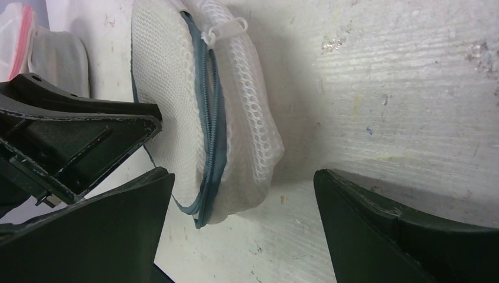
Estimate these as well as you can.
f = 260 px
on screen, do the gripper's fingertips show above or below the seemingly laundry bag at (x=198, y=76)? below
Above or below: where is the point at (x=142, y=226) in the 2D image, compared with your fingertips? below
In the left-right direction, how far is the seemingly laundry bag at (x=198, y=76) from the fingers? left 0.023 m
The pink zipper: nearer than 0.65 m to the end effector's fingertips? yep
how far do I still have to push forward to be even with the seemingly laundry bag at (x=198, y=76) about 0.032 m
